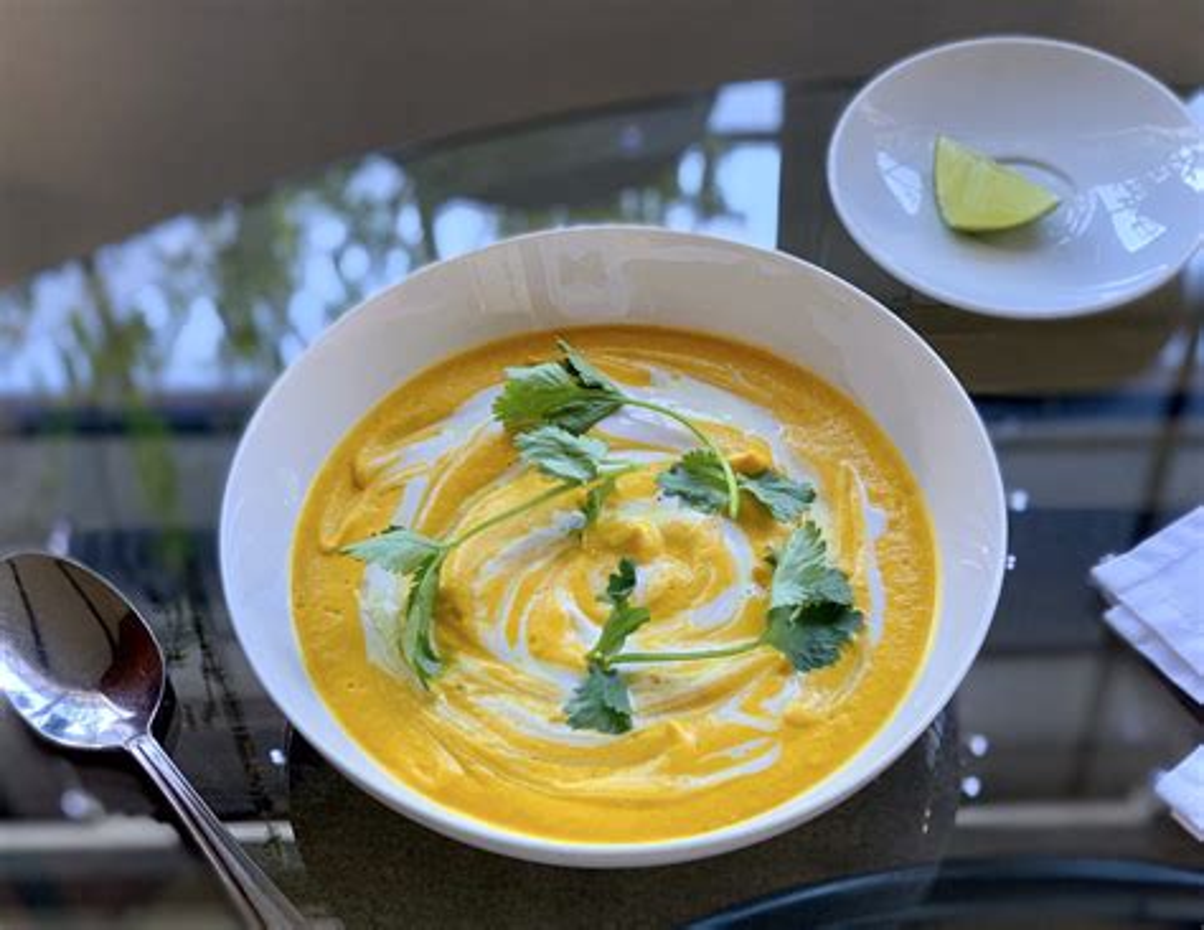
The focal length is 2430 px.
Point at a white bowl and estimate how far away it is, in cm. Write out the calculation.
Pixel: (610, 296)
Endpoints: (229, 478), (984, 448)
Apparent size = √((984 - 229)² + (478 - 448)²) = 756 px
Actual size ≈ 20.6 cm
Depth = focal length · actual size / apparent size = 2430 · 20.6 / 756 = 66.2 cm
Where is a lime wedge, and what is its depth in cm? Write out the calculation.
Pixel: (984, 191)
Endpoints: (936, 171), (1042, 214)
Apparent size = √((1042 - 936)² + (214 - 171)²) = 114 px
Actual size ≈ 3.5 cm
Depth = focal length · actual size / apparent size = 2430 · 3.5 / 114 = 74.6 cm
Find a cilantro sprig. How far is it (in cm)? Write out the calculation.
Pixel: (433, 552)
Endpoints: (400, 639), (593, 438)
Apparent size = √((593 - 400)² + (639 - 438)²) = 279 px
Actual size ≈ 7.0 cm
Depth = focal length · actual size / apparent size = 2430 · 7.0 / 279 = 61.0 cm
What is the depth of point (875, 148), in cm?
74.9
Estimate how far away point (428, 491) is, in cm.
64.8
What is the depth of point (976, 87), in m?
0.768
